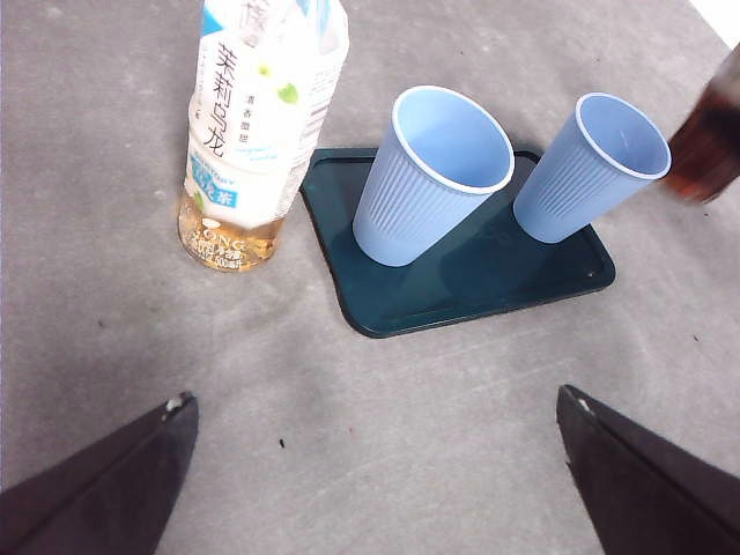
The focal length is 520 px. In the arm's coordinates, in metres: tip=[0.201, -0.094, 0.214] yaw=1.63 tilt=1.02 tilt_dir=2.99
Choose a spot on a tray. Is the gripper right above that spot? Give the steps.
Tray: pixel (487, 268)
Where the gripper would land: (261, 545)
Error right in the image ≈ 0.153 m
Error up in the image ≈ 0.206 m
Image right, in the arm's axes = (cos(yaw), sin(yaw)) = (cos(1.63), sin(1.63)) = (-0.059, 0.998)
Image up, in the arm's axes = (-sin(yaw), cos(yaw)) = (-0.998, -0.059)
Move = error right × image right + error up × image up = 0.153 × (-0.059, 0.998) + 0.206 × (-0.998, -0.059) = (-0.215, 0.141) m
New position = tip + move = (0.201, -0.094) + (-0.215, 0.141) = (-0.014, 0.047) m
Distance to move = √((-0.215)² + 0.141²) = 0.257 m
Lined up (within 0.02 m)? 0.257 ≥ 0.02, so no
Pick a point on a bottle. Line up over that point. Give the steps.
Bottle: pixel (271, 54)
Where the gripper would land: (261, 545)
Error right in the image ≈ -0.040 m
Error up in the image ≈ 0.147 m
Image right, in the arm's axes = (cos(yaw), sin(yaw)) = (cos(1.63), sin(1.63)) = (-0.059, 0.998)
Image up, in the arm's axes = (-sin(yaw), cos(yaw)) = (-0.998, -0.059)
Move = error right × image right + error up × image up = -0.040 × (-0.059, 0.998) + 0.147 × (-0.998, -0.059) = (-0.144, -0.049) m
New position = tip + move = (0.201, -0.094) + (-0.144, -0.049) = (0.057, -0.143) m
Distance to move = √((-0.144)² + (-0.049)²) = 0.152 m
Lined up to begin with (within 0.02 m)? 0.152 ≥ 0.02, so no
